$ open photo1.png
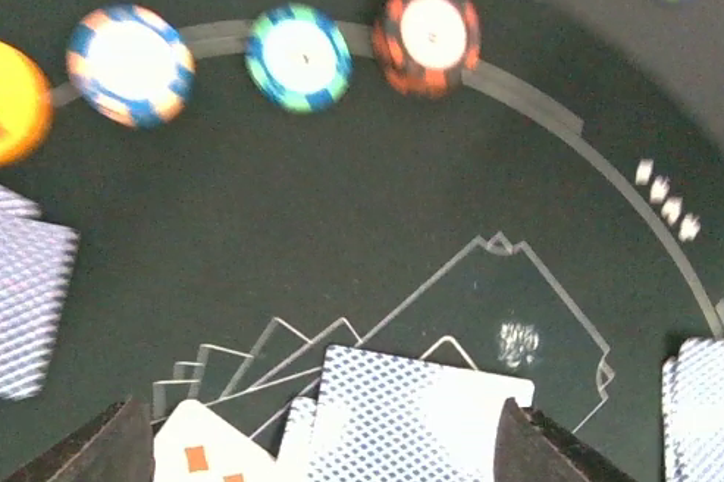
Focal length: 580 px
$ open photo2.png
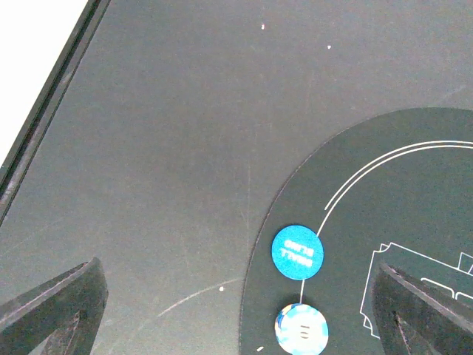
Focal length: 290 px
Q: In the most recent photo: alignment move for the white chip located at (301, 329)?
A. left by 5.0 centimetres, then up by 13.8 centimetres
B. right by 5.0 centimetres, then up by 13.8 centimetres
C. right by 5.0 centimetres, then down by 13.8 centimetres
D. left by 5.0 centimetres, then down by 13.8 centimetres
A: C
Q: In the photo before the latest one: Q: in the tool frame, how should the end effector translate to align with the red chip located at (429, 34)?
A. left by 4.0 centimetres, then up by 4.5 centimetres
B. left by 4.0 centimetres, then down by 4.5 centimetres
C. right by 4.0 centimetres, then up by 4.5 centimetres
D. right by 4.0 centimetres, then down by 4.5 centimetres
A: C
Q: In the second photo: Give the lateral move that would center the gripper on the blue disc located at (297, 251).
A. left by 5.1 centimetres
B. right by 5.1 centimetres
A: B
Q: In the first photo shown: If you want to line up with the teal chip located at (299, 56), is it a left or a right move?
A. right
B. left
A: B
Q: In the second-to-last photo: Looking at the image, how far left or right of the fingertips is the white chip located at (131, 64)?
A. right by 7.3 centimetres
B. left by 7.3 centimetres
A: B
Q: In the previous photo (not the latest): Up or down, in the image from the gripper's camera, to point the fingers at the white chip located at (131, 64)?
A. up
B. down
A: A
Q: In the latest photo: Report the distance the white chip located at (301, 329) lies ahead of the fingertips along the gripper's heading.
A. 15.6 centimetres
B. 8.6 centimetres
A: B
